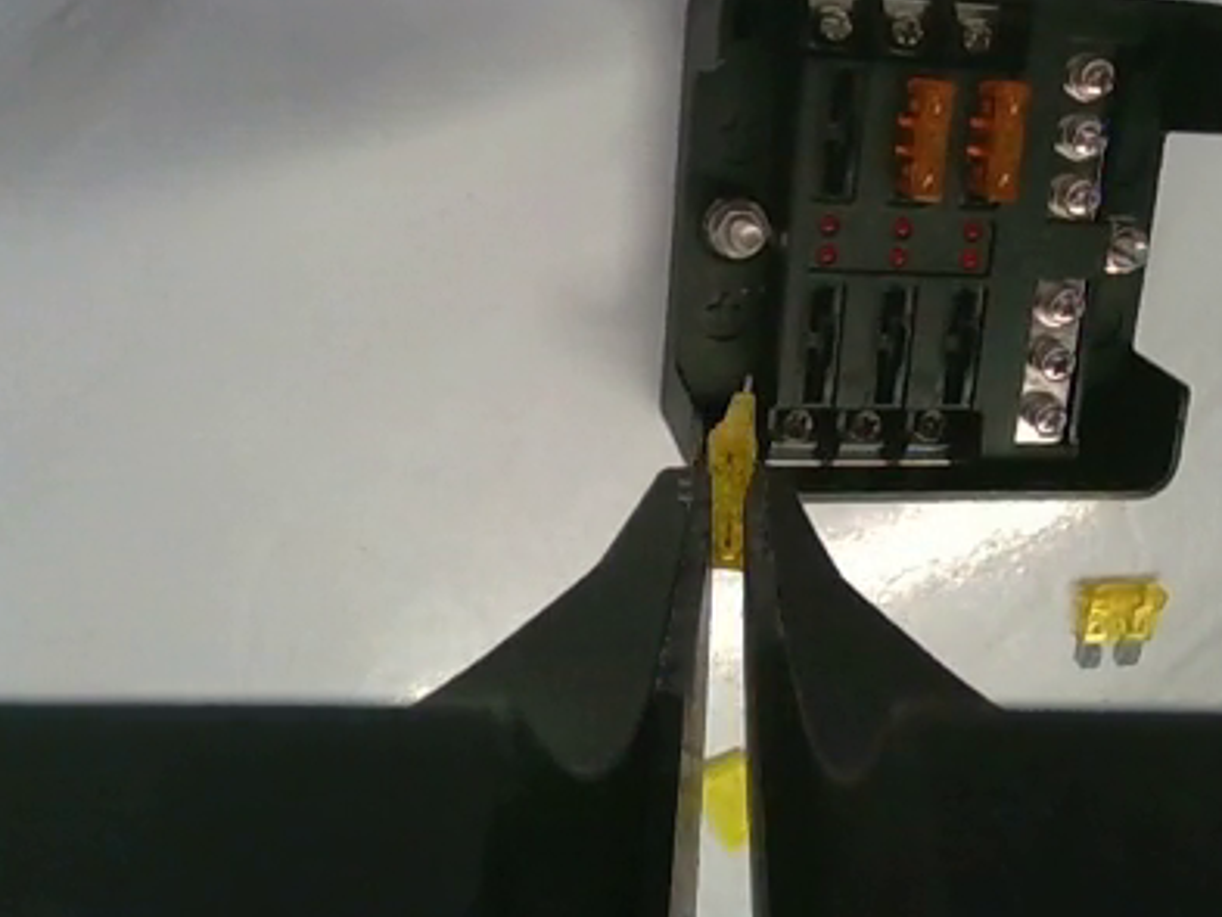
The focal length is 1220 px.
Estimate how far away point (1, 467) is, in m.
0.21
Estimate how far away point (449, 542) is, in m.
0.23
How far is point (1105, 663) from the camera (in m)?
0.26
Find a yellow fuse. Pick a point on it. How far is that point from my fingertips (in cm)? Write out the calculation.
Where the fingertips would meet: pixel (677, 481), depth ≈ 15.0 cm
Yellow fuse: pixel (1117, 610), depth ≈ 26.0 cm
Ahead = object depth - fingertip depth = 26.0 - 15.0 = 11.0 cm
Right of the fingertips ≈ 9.0 cm
Down from the fingertips ≈ 4.1 cm
Distance = √(ahead² + right² + down²) = √(11.0² + 9.0² + 4.1²) = 14.8 cm
